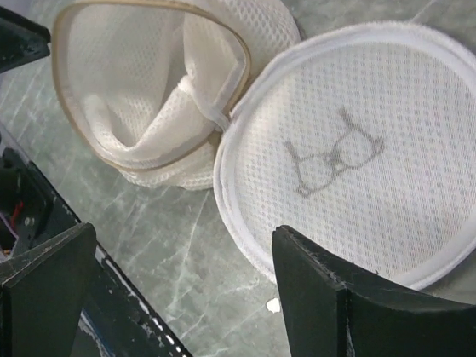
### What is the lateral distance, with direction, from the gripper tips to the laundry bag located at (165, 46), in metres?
0.022 metres to the left

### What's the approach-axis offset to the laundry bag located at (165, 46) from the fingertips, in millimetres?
200 millimetres

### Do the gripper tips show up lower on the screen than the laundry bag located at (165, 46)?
yes

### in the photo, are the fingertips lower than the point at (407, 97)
yes

